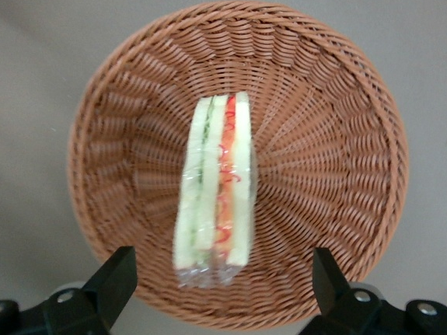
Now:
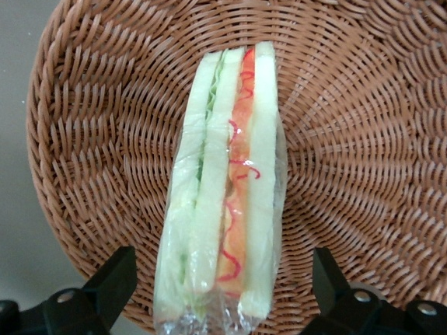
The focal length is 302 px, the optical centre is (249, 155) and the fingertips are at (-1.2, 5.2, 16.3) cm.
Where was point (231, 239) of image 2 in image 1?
[223, 218]
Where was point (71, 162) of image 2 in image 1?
[97, 175]
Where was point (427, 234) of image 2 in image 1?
[356, 224]
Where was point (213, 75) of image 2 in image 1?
[206, 113]
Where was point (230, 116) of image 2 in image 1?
[220, 142]
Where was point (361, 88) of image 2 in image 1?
[308, 122]
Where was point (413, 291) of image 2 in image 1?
[347, 264]
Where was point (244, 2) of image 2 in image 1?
[227, 63]
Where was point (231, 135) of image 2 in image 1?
[220, 154]
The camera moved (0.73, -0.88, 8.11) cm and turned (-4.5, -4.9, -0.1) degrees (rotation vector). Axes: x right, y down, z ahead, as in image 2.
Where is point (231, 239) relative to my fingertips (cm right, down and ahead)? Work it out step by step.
Match in image 1: (223, 218)
Lens distortion: small
With the camera's turn undone = (223, 218) rotated by (4.5, 4.9, 0.1) degrees = (249, 193)
Shift in y = 193 − 239 = -46 px
Pixels from centre = 193 − 155 = 38 px
Depth = (focal length × move down − pixels from centre × move ahead) / shift = (302 × (-0.88) − 38 × 8.11) / (-46) = (-265.76 − 308.18) / (-46) = -573.94 / (-46) = 12.5 cm
Right of the camera = (x − centre x) × depth / focal length = (231 − 249) × 12.5 / 302 = -0.7 cm
Down from the camera = (y − centre y) × depth / focal length = (239 − 155) × 12.5 / 302 = 3.5 cm
From the fingertips = (right, down, depth) − fingertips = (-0.7, 3.5, 12.5) − (-1.2, 5.2, 16.3) = (0.5, -1.7, -3.8) cm
Is that point where the fingertips would close? no
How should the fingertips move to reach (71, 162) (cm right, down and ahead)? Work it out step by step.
Match in image 1: (97, 175)
Lens distortion: small
With the camera's turn undone = (97, 175) rotated by (4.5, 4.9, 0.1) degrees = (128, 151)
Shift in x = 128 − 71 = 57 px
Pixels from centre = 128 − 249 = -121 px
Depth = (focal length × move right − pixels from centre × move ahead) / shift = (302 × 0.73 − (-121) × 8.11) / 57 = (220.46 − (-981.31)) / 57 = 1201.77 / 57 = 21.1 cm
Right of the camera = (x − centre x) × depth / focal length = (71 − 249) × 21.1 / 302 = -12.4 cm
Down from the camera = (y − centre y) × depth / focal length = (162 − 155) × 21.1 / 302 = 0.5 cm
From the fingertips = (right, down, depth) − fingertips = (-12.4, 0.5, 21.1) − (-1.2, 5.2, 16.3) = (-11.2, -4.7, 4.8) cm
Is that point where the fingertips would close? no
